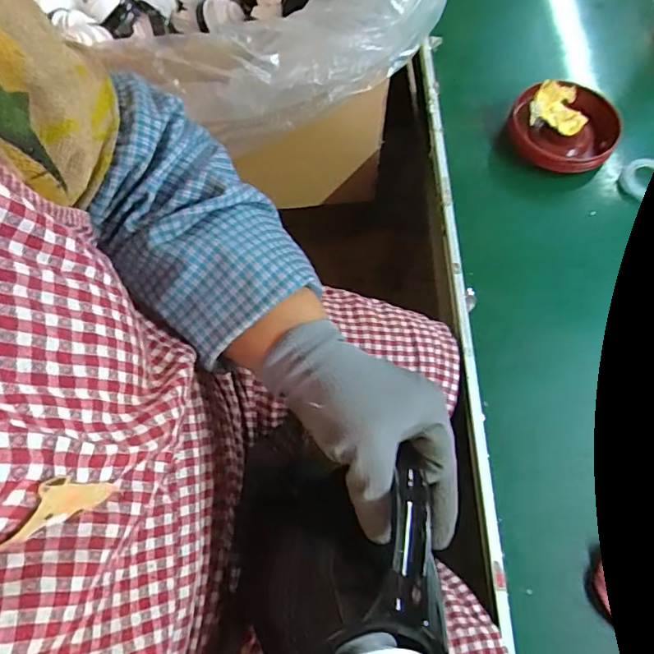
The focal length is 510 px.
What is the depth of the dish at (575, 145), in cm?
59.7
